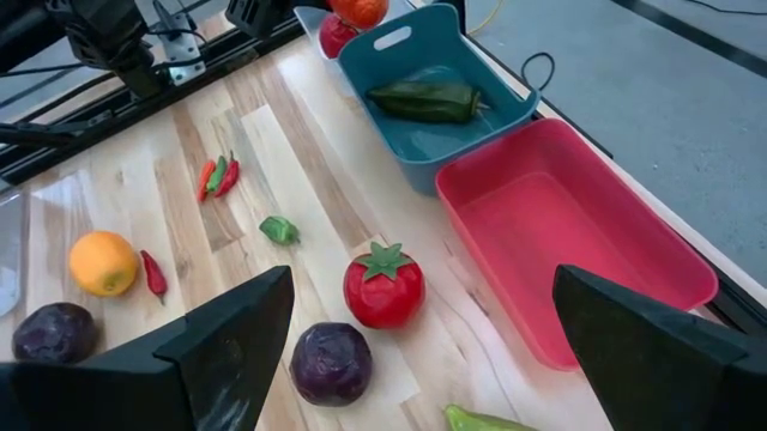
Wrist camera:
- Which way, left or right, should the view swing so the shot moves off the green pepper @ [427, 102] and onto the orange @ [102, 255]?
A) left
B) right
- A
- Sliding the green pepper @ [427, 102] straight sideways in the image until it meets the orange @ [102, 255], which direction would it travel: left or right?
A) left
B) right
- A
